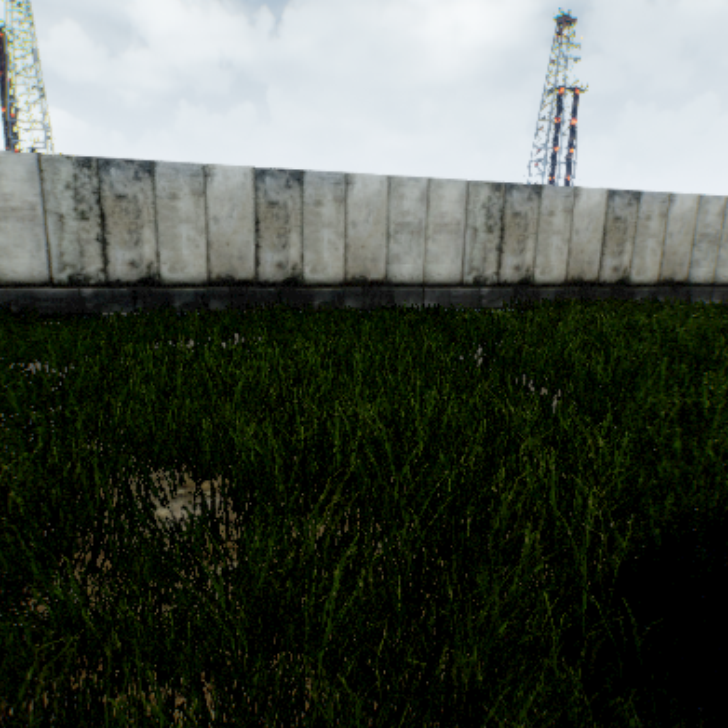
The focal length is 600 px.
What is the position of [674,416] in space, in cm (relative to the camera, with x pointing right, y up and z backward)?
(306, -52, -595)

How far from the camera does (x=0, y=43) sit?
234 ft

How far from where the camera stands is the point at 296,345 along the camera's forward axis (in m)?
8.75

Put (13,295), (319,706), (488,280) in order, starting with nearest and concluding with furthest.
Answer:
(319,706)
(13,295)
(488,280)

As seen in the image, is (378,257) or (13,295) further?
(378,257)

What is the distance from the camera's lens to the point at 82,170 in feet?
45.7

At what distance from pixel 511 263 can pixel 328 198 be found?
19.7ft

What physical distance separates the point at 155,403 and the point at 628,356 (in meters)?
6.78

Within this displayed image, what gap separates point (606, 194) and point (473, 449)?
17057mm

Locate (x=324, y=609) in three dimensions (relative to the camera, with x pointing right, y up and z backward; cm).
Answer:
(-18, -112, -266)

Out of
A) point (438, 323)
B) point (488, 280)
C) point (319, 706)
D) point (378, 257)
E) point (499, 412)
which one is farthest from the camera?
point (488, 280)

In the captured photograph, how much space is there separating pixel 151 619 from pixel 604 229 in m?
19.4

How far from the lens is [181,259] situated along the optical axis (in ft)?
49.4

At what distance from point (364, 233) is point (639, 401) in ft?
36.5

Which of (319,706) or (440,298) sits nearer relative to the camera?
(319,706)

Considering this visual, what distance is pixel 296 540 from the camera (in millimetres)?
3526

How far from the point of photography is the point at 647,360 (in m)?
8.43

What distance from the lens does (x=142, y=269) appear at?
582 inches

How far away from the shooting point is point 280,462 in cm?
450

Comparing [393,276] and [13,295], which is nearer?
[13,295]

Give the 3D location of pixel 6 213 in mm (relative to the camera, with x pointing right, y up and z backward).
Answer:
(-8167, 3431, -13560)

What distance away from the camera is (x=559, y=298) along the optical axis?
18758mm

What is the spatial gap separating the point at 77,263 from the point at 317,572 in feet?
44.6
